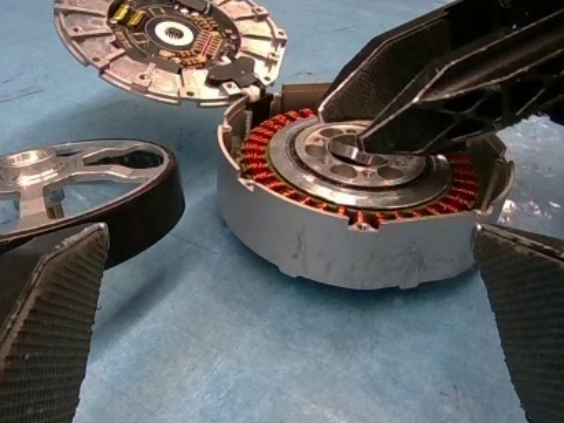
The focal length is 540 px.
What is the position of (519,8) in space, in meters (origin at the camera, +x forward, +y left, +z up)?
(0.172, -0.075, 0.064)

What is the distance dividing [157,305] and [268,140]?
0.066m

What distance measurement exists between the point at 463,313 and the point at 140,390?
9.6 centimetres

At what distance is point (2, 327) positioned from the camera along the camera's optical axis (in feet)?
0.209

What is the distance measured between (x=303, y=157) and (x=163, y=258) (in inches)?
2.17

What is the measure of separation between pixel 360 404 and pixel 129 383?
0.057m

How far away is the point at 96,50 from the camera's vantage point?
0.611ft

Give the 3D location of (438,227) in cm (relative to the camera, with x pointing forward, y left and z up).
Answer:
(14.6, -4.1, -0.4)

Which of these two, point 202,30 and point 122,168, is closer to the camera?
point 122,168

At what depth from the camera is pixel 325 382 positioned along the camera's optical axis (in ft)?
0.459

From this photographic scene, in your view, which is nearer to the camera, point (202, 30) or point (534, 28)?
point (534, 28)

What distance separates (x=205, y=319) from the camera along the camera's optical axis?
15.2 cm

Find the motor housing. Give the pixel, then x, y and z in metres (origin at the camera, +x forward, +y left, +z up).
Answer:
(362, 190), at (0.158, -0.023, 0.006)

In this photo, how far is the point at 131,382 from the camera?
13.2 centimetres

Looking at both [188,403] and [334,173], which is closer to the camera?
[188,403]

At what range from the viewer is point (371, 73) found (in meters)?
0.170

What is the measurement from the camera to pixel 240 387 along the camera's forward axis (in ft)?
0.444

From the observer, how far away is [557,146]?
0.260 meters
